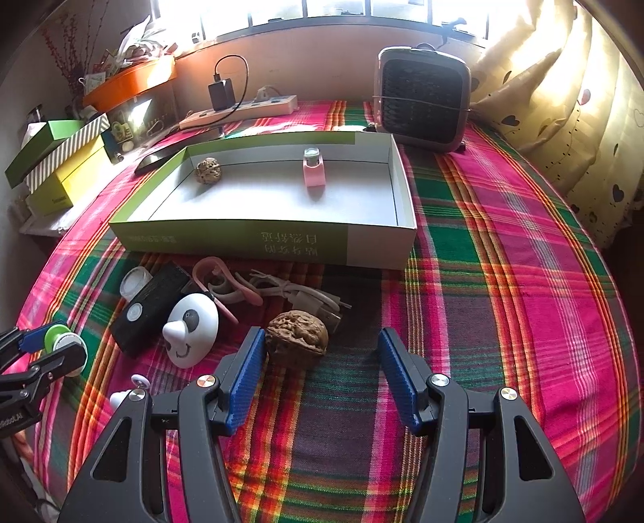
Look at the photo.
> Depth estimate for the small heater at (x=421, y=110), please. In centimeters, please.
22.7 centimeters
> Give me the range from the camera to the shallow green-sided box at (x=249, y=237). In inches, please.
5.8 inches
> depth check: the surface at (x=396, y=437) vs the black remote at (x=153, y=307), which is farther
the black remote at (x=153, y=307)
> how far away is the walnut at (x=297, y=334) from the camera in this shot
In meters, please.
0.108 meters
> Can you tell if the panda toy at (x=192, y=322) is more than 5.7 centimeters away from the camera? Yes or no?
yes
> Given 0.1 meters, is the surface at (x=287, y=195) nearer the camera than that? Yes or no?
no
